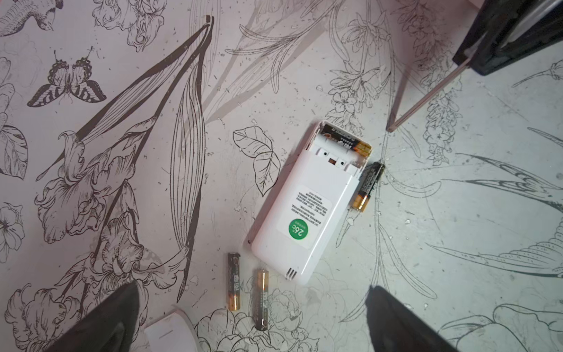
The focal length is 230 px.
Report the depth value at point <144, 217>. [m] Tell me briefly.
The distance from the camera to point <144, 217> is 0.214 meters.
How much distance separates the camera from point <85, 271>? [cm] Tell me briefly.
The z-distance from the camera to point <85, 271> is 20.6 centimeters.
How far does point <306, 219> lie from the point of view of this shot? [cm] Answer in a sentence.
From where the picture was taken, point <306, 219> is about 20.1 centimeters away.
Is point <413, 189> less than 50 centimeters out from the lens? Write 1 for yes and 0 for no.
1
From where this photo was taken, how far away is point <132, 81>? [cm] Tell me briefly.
The distance from the camera to point <132, 81> is 23.3 centimeters.
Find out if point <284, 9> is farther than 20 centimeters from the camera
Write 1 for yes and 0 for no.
1
